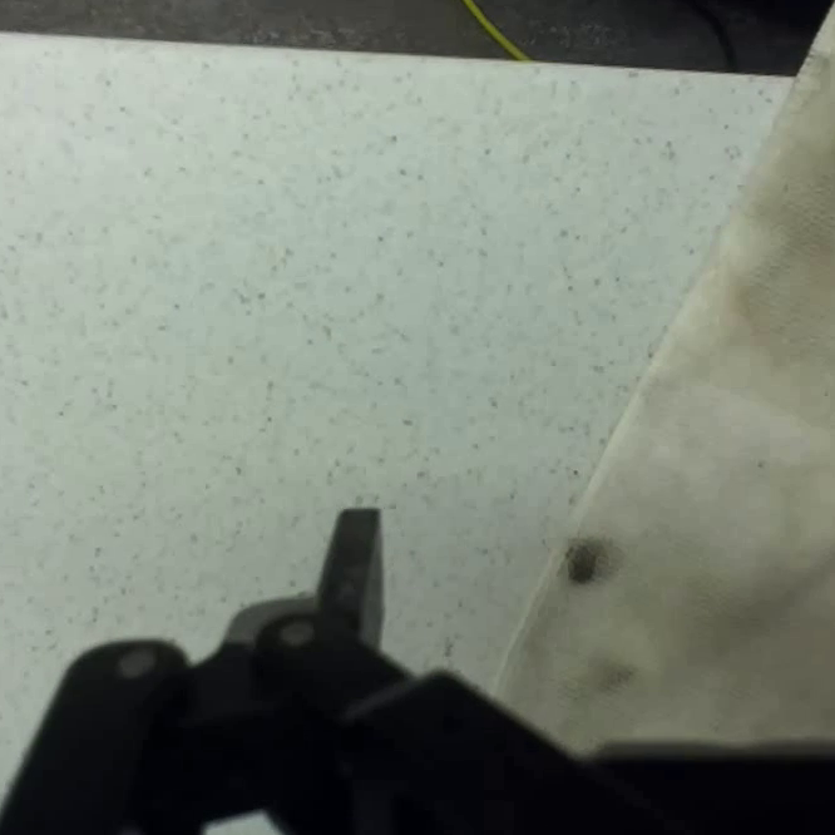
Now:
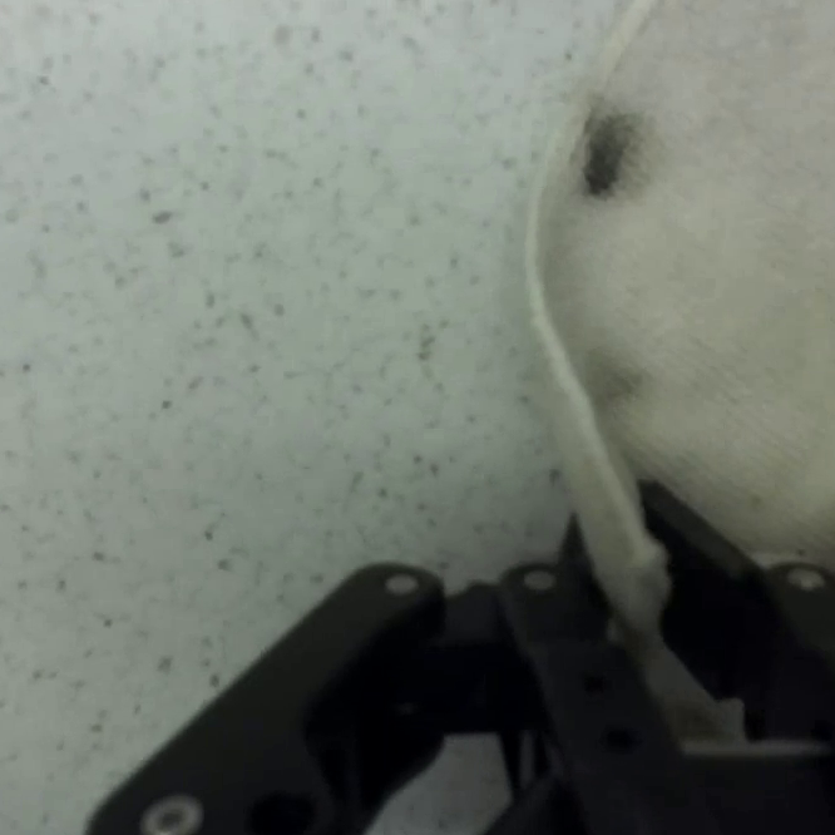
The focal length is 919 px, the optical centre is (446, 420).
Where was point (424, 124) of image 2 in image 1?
[437, 532]
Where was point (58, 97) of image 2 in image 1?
[246, 536]
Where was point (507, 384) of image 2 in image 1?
[495, 661]
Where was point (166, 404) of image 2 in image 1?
hidden
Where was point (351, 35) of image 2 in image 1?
[395, 493]
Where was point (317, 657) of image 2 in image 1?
on the gripper
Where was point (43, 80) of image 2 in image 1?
[239, 529]
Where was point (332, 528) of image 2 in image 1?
hidden
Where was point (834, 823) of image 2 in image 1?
on the gripper
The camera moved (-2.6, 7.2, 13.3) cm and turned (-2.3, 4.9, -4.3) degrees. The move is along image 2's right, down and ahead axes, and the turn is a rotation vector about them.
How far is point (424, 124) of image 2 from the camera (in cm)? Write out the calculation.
Match in image 1: (437, 532)
Lens distortion: small
Without the rotation = (437, 532) rotated by (2.3, -4.9, 4.3) degrees = (351, 491)
Disparity in y = 491 - 124 = 367 px
Pixels from centre = 491 - 420 = 71 px
Depth = (focal length * move down - pixels from centre * move ahead) / disparity = (919 * 7.2 - 71 * 13.3) / 367 = (6616.8 - 944.3) / 367 = 5672.5 / 367 = 15.5 cm
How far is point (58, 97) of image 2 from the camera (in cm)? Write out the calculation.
Match in image 1: (246, 536)
Lens distortion: small
Without the rotation = (246, 536) rotated by (2.3, -4.9, 4.3) degrees = (156, 482)
Disparity in y = 482 - 97 = 385 px
Pixels from centre = 482 - 420 = 62 px
Depth = (focal length * move down - pixels from centre * move ahead) / disparity = (919 * 7.2 - 62 * 13.3) / 385 = (6616.8 - 824.6) / 385 = 5792.2 / 385 = 15.0 cm
